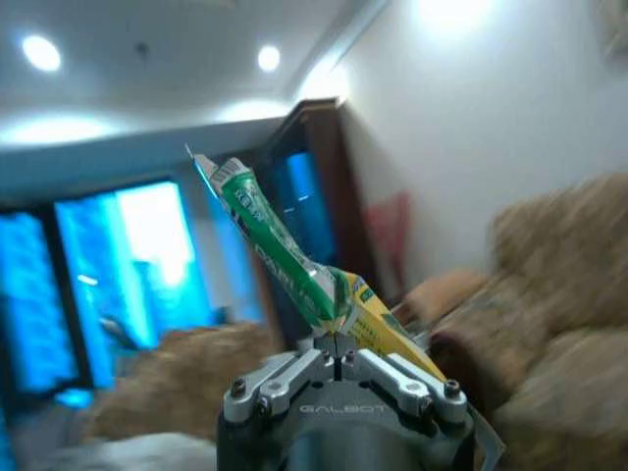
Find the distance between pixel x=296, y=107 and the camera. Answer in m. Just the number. 2.823
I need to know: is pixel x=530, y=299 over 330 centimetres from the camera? No
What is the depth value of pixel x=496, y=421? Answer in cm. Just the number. 126.2
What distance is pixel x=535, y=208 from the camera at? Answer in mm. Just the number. 1659
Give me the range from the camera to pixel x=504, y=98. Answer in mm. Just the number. 1922
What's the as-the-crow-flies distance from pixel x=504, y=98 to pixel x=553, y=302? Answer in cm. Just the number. 94.3
